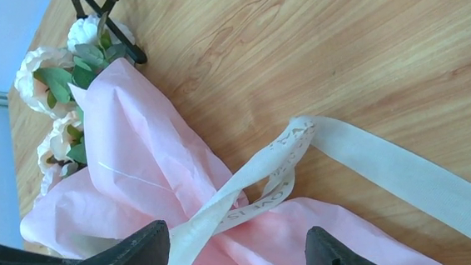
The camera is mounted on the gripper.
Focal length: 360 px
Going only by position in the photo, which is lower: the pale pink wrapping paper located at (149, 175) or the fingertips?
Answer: the fingertips
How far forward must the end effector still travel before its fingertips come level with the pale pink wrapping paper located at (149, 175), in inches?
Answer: 4.3 inches
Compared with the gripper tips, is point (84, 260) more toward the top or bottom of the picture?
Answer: bottom
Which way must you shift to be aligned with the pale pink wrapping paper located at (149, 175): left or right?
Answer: left
